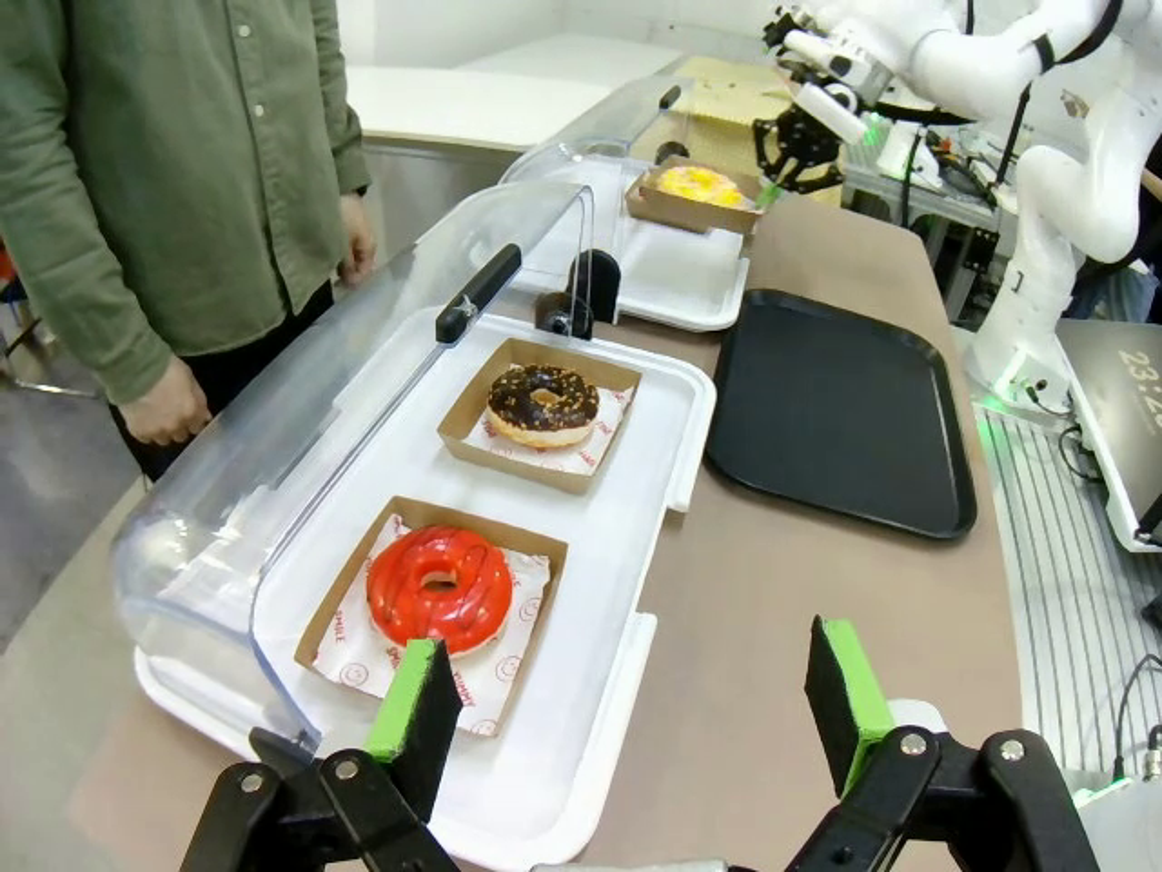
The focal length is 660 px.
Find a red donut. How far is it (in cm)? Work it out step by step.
Location: (442, 580)
Edges: (368, 573), (509, 603)
Size in the image = √((509 - 368)² + (603 - 573)²) = 144 px
Real size ≈ 9.5 cm
Depth = focal length × real size / size in the image = 660 × 9.5 / 144 = 43.5 cm
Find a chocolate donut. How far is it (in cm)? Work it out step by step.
Location: (541, 407)
Edges: (489, 406), (598, 406)
Size in the image = 598 - 489 = 109 px
Real size ≈ 9.4 cm
Depth = focal length × real size / size in the image = 660 × 9.4 / 109 = 56.9 cm
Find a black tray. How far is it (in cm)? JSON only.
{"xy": [837, 409], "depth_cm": 67.3}
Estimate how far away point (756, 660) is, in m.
0.440
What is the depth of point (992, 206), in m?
1.275
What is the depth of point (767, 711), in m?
0.408
